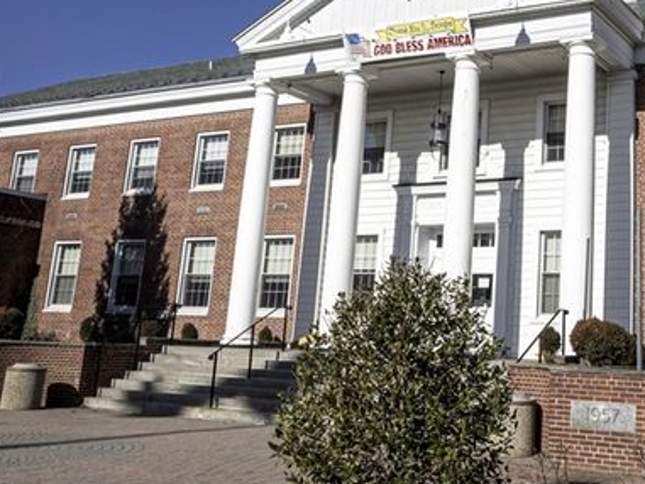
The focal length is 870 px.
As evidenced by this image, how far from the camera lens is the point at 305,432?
7.01 m

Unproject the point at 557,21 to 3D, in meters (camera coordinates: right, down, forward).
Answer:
(4.94, -4.64, 17.66)

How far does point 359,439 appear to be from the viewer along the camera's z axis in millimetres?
6730

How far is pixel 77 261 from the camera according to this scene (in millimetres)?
28316

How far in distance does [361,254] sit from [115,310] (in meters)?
8.51

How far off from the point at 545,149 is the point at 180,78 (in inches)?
515

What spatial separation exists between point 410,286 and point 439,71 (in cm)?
1421

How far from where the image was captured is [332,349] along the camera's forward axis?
286 inches

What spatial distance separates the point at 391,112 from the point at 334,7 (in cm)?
313

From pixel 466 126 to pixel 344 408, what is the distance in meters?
12.3

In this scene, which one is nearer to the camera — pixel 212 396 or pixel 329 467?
pixel 329 467

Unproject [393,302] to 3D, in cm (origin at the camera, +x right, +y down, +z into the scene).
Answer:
(59, 49, 710)

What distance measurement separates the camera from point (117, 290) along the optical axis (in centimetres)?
2713

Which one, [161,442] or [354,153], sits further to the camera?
[354,153]

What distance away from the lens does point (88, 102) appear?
29.2m

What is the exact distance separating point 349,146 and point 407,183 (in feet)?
7.50

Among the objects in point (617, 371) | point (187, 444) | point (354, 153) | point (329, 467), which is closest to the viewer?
point (329, 467)

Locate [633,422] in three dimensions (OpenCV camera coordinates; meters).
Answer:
(3.96, 2.30, 10.82)

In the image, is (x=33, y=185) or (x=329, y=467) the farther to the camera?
(x=33, y=185)

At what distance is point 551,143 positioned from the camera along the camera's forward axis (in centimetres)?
1987

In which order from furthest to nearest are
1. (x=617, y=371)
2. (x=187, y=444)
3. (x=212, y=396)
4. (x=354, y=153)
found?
(x=354, y=153), (x=212, y=396), (x=187, y=444), (x=617, y=371)

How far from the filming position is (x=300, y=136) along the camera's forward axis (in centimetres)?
2454

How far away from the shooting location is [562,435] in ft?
37.2
